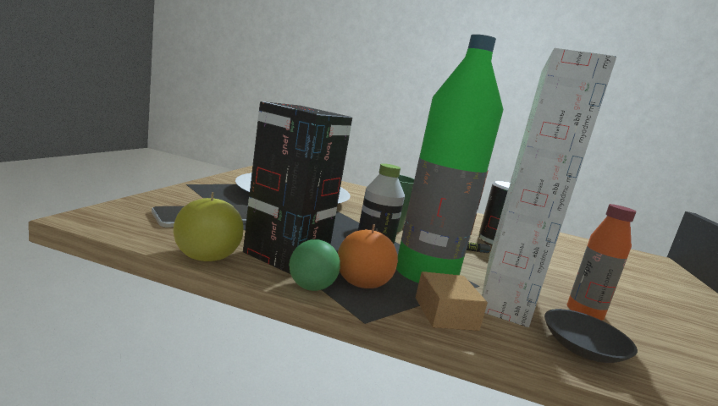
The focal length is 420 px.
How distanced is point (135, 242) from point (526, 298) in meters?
0.47

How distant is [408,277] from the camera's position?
1.787ft

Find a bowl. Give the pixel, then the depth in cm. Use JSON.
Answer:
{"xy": [589, 337], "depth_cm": 47.1}

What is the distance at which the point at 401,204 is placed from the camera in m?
0.60

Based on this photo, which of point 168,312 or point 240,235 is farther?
point 168,312

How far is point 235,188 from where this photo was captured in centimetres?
80.9

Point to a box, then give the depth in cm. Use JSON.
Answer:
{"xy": [294, 179], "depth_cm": 47.2}

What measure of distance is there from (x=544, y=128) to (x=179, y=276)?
0.43 metres

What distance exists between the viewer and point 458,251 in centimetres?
53.1

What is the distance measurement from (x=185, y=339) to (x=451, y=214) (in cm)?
142.4

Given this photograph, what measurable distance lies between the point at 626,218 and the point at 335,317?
368mm

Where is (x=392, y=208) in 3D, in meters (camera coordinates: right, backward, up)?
(0.047, -0.589, -0.008)

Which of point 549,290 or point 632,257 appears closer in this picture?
point 549,290

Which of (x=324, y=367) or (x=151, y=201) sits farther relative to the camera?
(x=324, y=367)

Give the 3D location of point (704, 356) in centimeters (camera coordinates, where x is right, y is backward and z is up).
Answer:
(40.5, -48.6, -18.0)

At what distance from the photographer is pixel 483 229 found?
760 mm

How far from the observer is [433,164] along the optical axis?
0.51 metres

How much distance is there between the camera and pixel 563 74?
416 mm

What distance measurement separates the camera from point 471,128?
0.48m

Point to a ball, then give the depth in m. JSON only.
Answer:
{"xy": [314, 265], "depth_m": 0.438}
